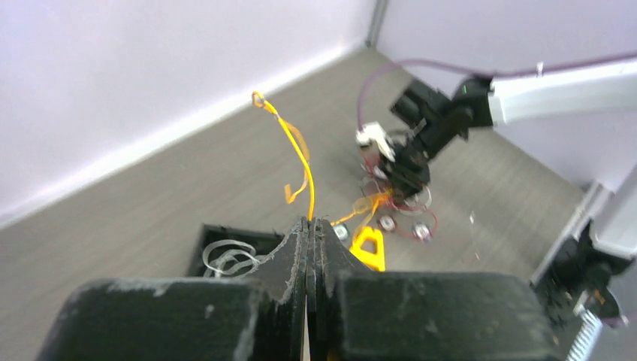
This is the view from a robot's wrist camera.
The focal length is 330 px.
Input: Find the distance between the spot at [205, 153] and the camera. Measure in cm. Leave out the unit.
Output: 70.8
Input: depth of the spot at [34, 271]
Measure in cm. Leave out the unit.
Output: 53.0
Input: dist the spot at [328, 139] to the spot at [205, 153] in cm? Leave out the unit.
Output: 28.1
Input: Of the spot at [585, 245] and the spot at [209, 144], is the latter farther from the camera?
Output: yes
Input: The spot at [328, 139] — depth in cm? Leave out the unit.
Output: 77.1
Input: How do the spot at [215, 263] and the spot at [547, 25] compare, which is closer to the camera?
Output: spot at [215, 263]
